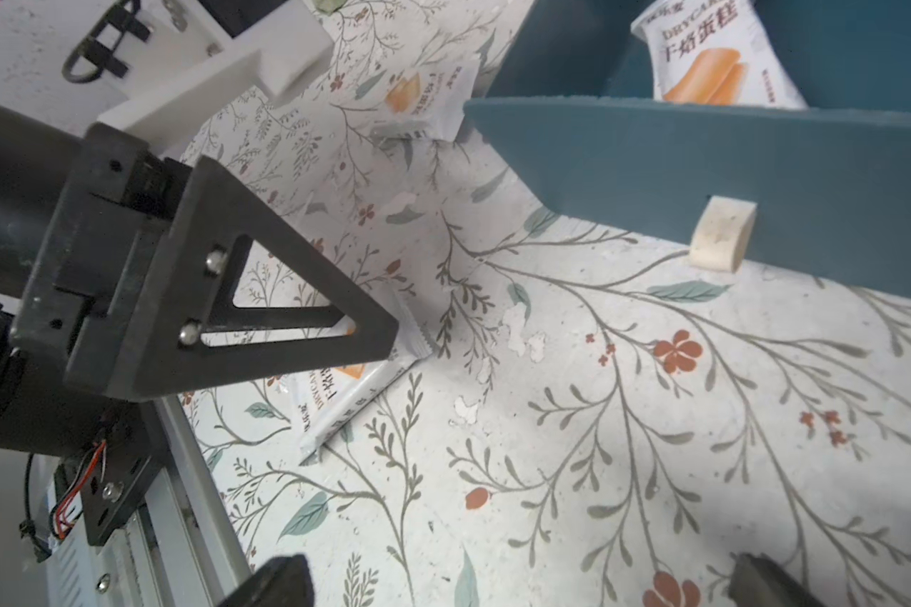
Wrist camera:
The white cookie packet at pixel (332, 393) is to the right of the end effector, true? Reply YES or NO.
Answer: NO
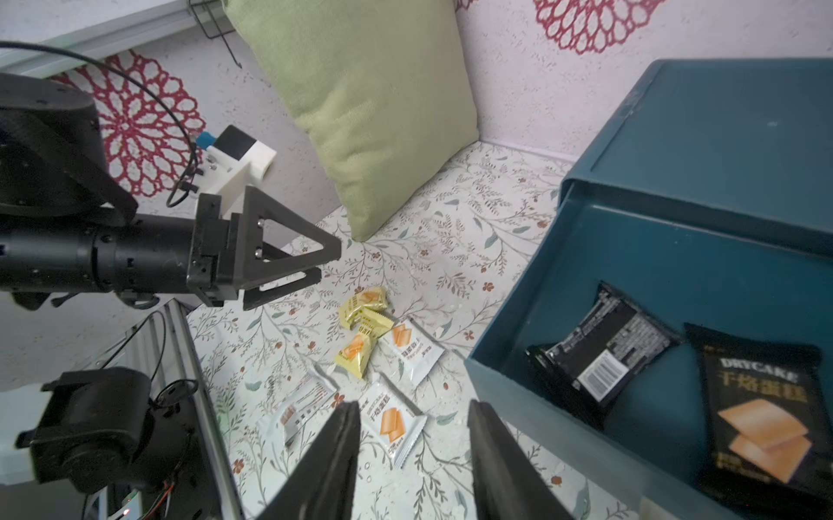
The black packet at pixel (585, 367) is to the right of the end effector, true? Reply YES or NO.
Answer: YES
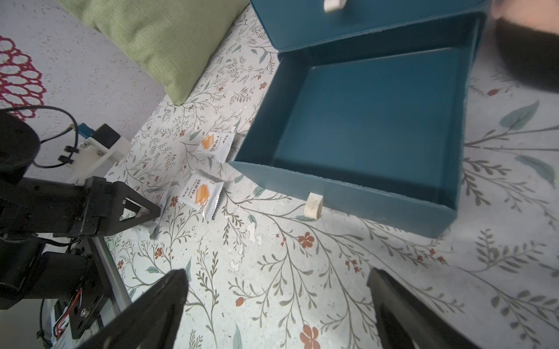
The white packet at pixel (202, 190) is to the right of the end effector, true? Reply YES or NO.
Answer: NO
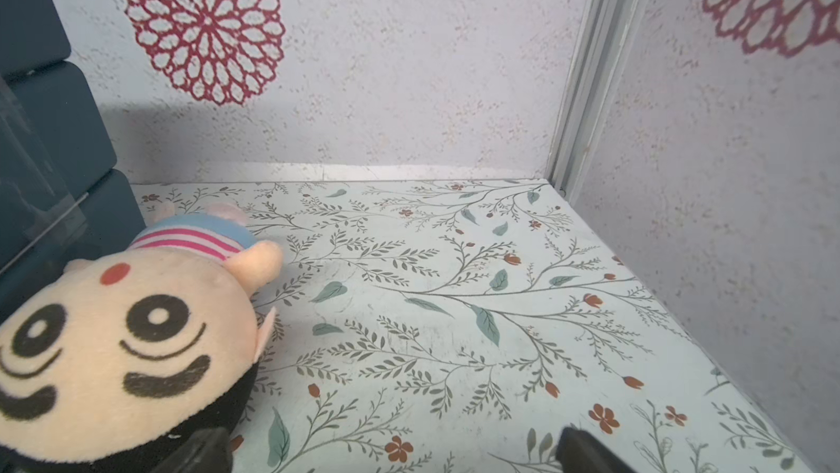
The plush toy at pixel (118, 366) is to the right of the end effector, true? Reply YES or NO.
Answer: NO
